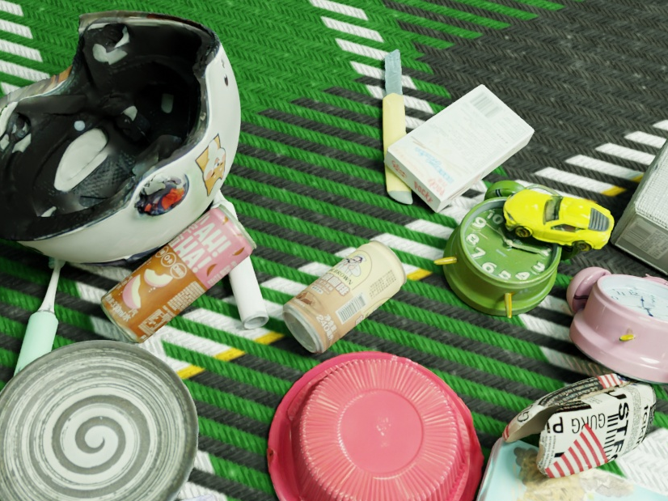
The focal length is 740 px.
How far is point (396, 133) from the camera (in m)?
0.833
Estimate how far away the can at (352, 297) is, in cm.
71.5
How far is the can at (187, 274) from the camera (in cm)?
70.2
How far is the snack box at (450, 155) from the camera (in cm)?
81.9
